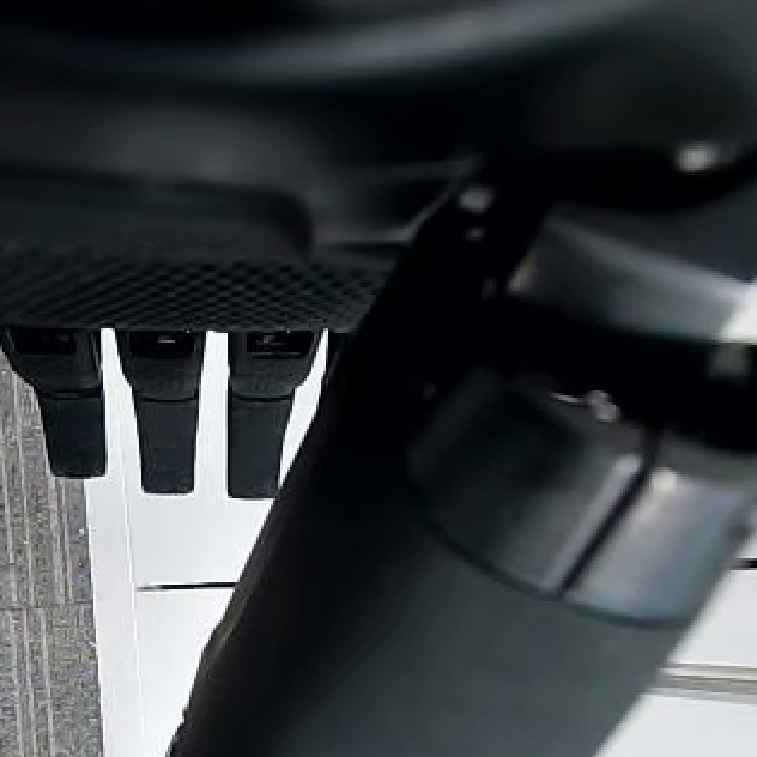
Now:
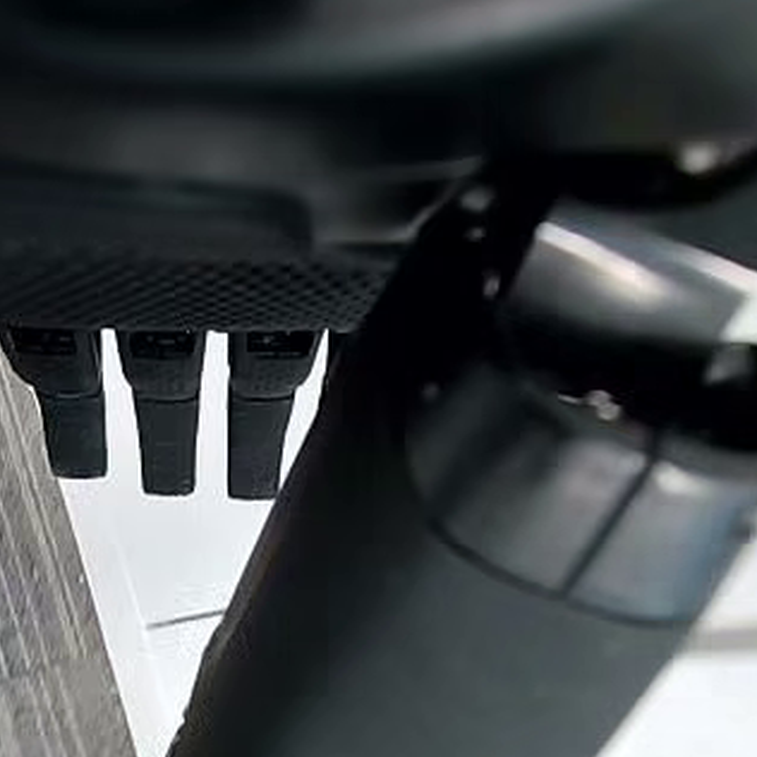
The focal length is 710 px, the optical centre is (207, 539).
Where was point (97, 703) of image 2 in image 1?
[72, 652]
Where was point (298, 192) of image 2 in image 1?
on the gripper
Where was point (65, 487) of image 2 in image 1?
hidden
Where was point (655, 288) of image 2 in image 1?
moved
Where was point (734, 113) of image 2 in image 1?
on the gripper
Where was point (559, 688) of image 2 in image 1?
on the gripper
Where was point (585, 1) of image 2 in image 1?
on the gripper
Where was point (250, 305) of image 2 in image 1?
on the gripper
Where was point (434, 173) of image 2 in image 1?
on the gripper
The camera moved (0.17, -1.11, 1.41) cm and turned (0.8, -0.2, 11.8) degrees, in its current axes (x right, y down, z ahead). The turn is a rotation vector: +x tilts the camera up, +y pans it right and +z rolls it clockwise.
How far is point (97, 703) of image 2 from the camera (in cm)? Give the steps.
In image 1: (72, 652)
Lens distortion: small
With the camera's turn undone = (72, 652) rotated by (-0.8, 0.2, -11.8) degrees = (101, 687)
Shift in y = 687 − 703 = -16 px
Pixels from centre = 687 − 539 = 148 px
Depth = (focal length × move down − pixels from centre × move ahead) / shift = (710 × (-1.11) − 148 × 1.41) / (-16) = (-788.1 − 208.68) / (-16) = -996.78 / (-16) = 62.3 cm
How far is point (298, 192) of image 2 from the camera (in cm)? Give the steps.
In image 1: it moves with the camera, so can't triangulate
Depth ≈ 4.8 cm
